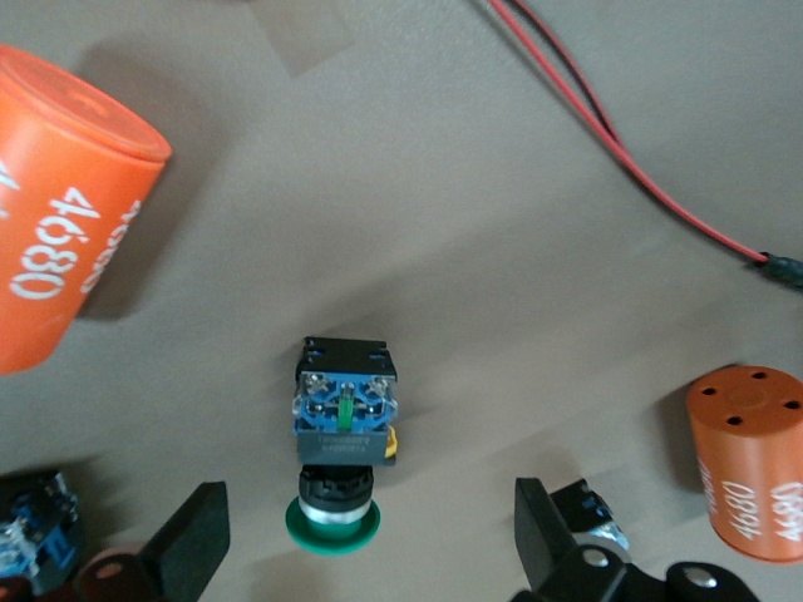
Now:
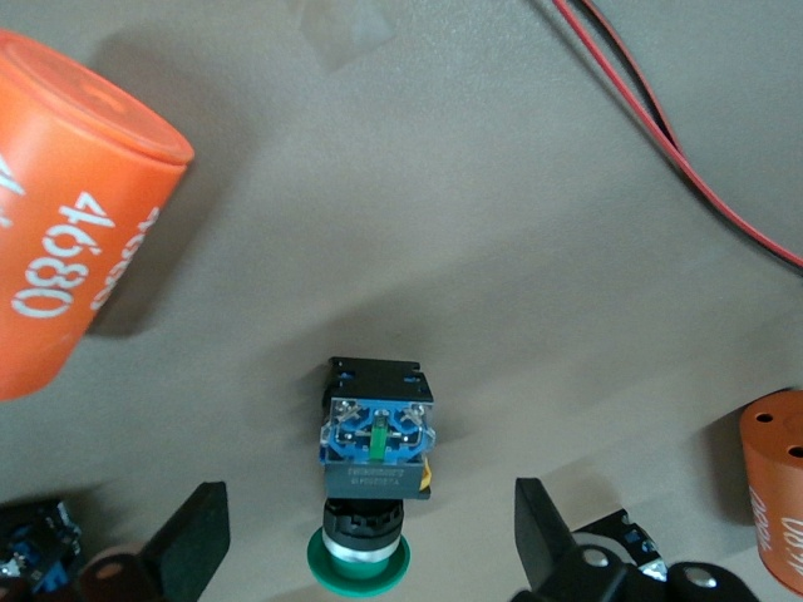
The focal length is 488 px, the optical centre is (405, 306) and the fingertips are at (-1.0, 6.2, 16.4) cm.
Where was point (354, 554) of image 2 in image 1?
[327, 517]
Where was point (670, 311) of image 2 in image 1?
[619, 293]
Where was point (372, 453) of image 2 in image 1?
[340, 422]
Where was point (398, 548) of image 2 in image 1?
[369, 511]
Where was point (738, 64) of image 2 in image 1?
[671, 65]
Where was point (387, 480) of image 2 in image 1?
[355, 447]
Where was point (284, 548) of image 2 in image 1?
[265, 515]
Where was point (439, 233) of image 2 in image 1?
[401, 222]
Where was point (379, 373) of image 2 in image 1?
[347, 350]
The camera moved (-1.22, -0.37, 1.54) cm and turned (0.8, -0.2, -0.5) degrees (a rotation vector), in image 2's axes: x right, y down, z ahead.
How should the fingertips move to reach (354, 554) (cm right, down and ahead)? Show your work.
Match in image 1: (327, 517)
Lens distortion: small
Without the rotation = (327, 517) rotated by (-0.8, 0.2, 0.5) degrees = (326, 524)
Shift in y = 524 - 554 = -30 px
Pixels from centre = 524 - 306 = 218 px
Depth = (focal length * move down - pixels from centre * move ahead) / shift = (488 * (-0.37) - 218 * 1.54) / (-30) = (-180.56 - 335.72) / (-30) = -516.28 / (-30) = 17.2 cm
Right of the camera = (x - centre x) * depth / focal length = (354 - 405) * 17.2 / 488 = -1.8 cm
Down from the camera = (y - centre y) * depth / focal length = (554 - 306) * 17.2 / 488 = 8.7 cm
From the fingertips = (right, down, depth) - fingertips = (-1.8, 8.7, 17.2) - (-1.0, 6.2, 16.4) = (-0.8, 2.5, 0.8) cm
Is that point where the fingertips would close? no
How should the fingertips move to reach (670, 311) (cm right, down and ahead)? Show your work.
Match in image 1: (619, 293)
Lens distortion: small
Without the rotation = (619, 293) rotated by (-0.8, 0.2, 0.5) degrees = (621, 302)
Shift in x = 621 - 670 = -49 px
Pixels from centre = 621 - 405 = 216 px
Depth = (focal length * move right - pixels from centre * move ahead) / shift = (488 * (-1.22) - 216 * 1.54) / (-49) = (-595.36 - 332.64) / (-49) = -928 / (-49) = 18.9 cm
Right of the camera = (x - centre x) * depth / focal length = (670 - 405) * 18.9 / 488 = 10.3 cm
Down from the camera = (y - centre y) * depth / focal length = (311 - 306) * 18.9 / 488 = 0.2 cm
From the fingertips = (right, down, depth) - fingertips = (10.3, 0.2, 18.9) - (-1.0, 6.2, 16.4) = (11.3, -6.0, 2.5) cm
Is that point where the fingertips would close? no
